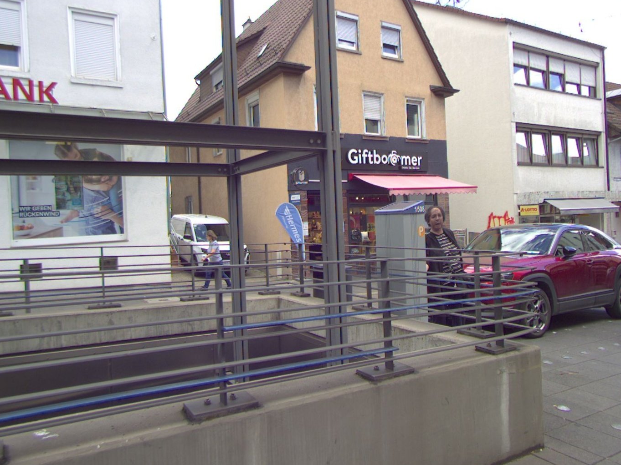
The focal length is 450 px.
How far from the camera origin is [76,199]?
10.6m

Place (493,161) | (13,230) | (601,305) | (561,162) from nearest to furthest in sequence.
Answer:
(601,305)
(13,230)
(493,161)
(561,162)

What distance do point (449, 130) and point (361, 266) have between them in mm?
20144

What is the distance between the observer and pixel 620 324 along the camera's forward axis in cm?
698

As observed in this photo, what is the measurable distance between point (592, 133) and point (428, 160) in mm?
12907

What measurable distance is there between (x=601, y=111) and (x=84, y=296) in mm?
26802

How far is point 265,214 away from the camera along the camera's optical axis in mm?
14882

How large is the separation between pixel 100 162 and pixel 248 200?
12.1 m

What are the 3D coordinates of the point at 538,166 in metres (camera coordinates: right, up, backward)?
(10.50, 2.97, -21.50)

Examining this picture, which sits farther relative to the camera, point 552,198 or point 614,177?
point 614,177

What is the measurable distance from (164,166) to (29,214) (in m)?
7.78

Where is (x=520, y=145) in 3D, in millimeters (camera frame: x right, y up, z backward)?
(9748, 3910, -21537)

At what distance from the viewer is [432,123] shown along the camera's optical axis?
1738 cm

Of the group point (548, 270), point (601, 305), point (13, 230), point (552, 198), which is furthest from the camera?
point (552, 198)

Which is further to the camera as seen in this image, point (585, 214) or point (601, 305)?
point (585, 214)

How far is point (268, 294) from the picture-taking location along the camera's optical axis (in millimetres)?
10345

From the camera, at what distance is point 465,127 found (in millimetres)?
22008

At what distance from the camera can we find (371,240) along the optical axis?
438cm

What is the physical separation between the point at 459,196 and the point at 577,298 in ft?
52.7

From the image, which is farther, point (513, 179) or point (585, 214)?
point (585, 214)

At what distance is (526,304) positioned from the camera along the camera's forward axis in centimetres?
639

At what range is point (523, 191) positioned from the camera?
20.1 metres

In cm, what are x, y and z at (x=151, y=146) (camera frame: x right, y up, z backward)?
(-416, 214, -1134)
